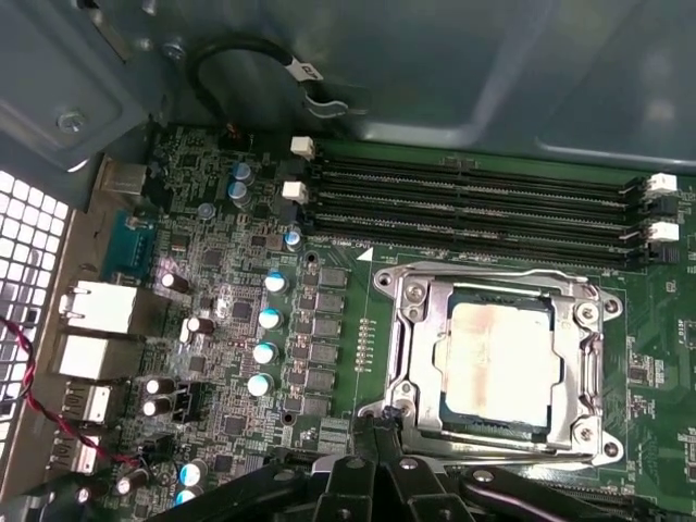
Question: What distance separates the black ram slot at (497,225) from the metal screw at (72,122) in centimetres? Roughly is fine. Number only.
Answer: 16

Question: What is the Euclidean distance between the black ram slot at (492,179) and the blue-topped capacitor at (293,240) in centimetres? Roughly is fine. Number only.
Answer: 9

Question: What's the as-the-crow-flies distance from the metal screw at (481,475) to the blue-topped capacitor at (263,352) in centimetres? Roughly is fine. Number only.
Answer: 10

